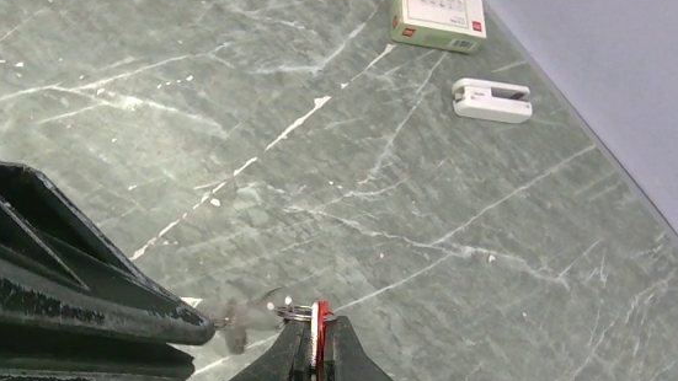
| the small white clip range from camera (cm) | 56.5 |
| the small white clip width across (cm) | 4.2 |
